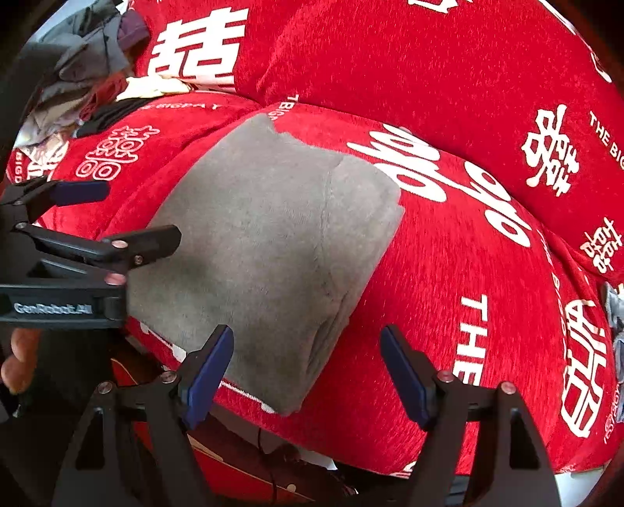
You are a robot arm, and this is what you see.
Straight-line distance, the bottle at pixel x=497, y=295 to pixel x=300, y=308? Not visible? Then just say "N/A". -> N/A
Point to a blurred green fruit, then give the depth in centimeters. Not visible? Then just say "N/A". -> N/A
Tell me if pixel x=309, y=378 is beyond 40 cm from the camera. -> no
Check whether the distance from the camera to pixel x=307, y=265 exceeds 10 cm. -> yes
